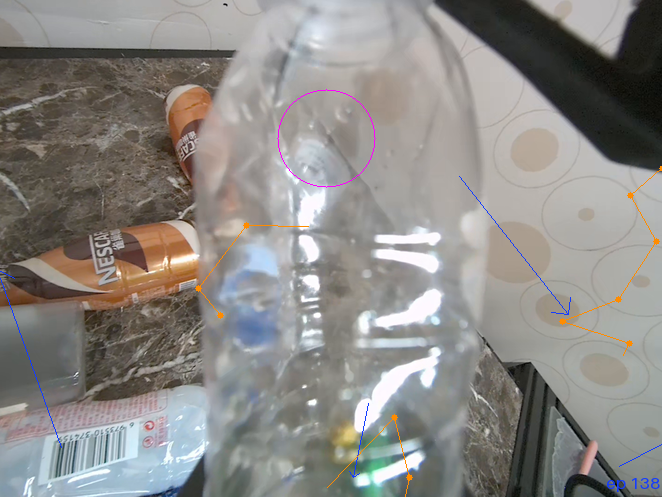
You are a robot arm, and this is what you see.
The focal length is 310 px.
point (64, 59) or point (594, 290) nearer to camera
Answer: Point (64, 59)
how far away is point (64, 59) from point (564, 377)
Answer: Around 33.4 inches
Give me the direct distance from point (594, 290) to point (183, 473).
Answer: Around 22.6 inches
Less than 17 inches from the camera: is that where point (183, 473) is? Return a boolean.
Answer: True
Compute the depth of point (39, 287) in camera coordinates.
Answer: Around 8.2 inches
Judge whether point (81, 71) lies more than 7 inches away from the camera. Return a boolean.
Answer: True
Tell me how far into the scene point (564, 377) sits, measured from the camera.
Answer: Around 22.2 inches
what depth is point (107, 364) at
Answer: Around 9.6 inches
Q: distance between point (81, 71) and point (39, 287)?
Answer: Around 10.4 inches
